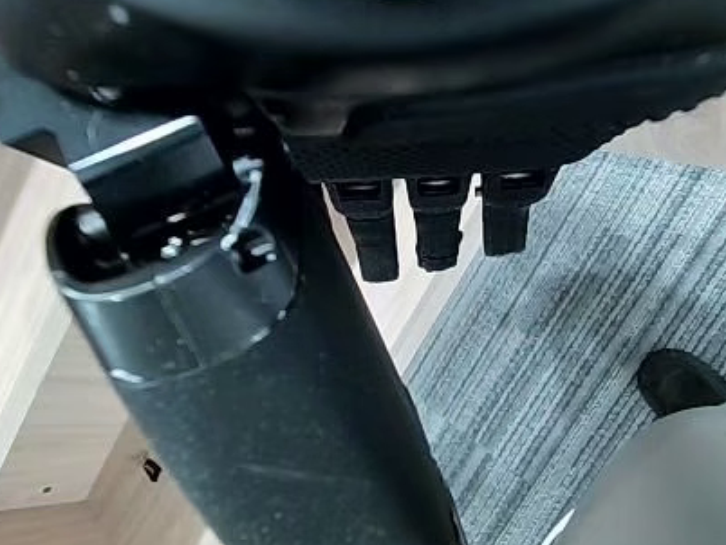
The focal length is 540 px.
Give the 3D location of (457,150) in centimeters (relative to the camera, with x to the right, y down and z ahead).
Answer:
(1.2, -1.5, 6.9)

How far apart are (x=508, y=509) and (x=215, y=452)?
62.1cm

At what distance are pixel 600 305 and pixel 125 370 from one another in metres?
0.614

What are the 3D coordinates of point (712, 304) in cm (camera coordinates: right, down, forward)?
(35.0, 3.2, 54.8)

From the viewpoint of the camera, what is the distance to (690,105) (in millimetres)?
61

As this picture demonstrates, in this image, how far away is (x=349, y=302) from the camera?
72mm

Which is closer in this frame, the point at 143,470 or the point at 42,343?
the point at 42,343

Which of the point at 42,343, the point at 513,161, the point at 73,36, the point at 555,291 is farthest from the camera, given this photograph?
the point at 555,291

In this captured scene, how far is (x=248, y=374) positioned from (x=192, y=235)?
0.054 feet

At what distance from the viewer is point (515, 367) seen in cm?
63.6

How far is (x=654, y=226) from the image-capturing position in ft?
1.949

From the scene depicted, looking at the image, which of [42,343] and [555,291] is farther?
[555,291]

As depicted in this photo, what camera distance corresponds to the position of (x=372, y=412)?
2.84 inches

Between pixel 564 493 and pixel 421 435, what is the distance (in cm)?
57.7

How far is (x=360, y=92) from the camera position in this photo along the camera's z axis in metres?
0.054

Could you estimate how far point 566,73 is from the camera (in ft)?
0.170

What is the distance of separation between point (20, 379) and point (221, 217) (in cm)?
34.8

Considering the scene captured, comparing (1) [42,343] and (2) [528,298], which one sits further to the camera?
(2) [528,298]

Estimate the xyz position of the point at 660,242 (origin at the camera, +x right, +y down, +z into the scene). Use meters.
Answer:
(0.315, -0.031, 0.587)

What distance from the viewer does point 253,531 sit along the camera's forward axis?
0.070 m

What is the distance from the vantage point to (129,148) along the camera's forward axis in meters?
0.057

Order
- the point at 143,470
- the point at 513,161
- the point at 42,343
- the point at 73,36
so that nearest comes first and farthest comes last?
the point at 73,36 < the point at 513,161 < the point at 42,343 < the point at 143,470
